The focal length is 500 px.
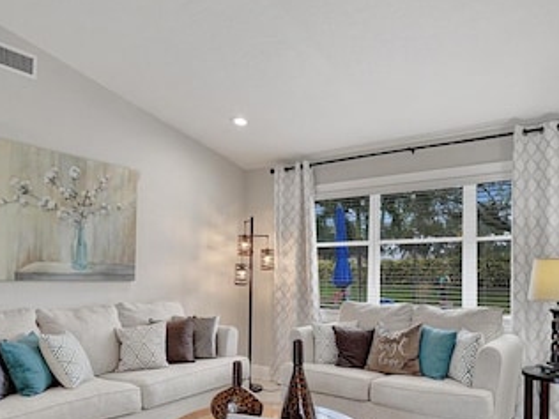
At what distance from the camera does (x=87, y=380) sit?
325 cm

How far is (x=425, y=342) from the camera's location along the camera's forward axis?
11.9 feet

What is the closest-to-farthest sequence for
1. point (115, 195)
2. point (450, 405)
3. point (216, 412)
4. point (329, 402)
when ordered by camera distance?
1. point (216, 412)
2. point (450, 405)
3. point (329, 402)
4. point (115, 195)

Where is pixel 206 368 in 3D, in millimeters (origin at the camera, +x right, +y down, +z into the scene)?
(-592, 1290, 3909)

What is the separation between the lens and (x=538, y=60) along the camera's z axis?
345cm

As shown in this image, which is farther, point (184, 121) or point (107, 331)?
point (184, 121)

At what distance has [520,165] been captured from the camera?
13.7ft

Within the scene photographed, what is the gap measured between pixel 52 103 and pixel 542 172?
3964 millimetres

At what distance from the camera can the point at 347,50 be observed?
11.9ft

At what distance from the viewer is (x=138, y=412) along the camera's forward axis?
10.9ft

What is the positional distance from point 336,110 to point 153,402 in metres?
2.81

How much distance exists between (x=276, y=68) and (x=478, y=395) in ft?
8.97

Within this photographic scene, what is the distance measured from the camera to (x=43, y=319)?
360 cm

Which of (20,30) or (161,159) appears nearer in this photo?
(20,30)

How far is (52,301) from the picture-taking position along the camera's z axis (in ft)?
13.0

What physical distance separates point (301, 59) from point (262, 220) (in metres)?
2.43

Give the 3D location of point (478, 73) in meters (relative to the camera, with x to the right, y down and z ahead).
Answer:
(1.40, -0.94, 3.68)

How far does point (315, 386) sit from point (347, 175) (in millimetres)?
2360

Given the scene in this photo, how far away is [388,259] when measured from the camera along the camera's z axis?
16.6 feet

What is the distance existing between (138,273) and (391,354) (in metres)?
2.44

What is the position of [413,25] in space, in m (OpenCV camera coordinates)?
(0.83, -1.12, 3.27)

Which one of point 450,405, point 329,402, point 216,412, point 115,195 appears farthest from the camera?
point 115,195

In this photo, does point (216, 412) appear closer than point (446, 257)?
Yes
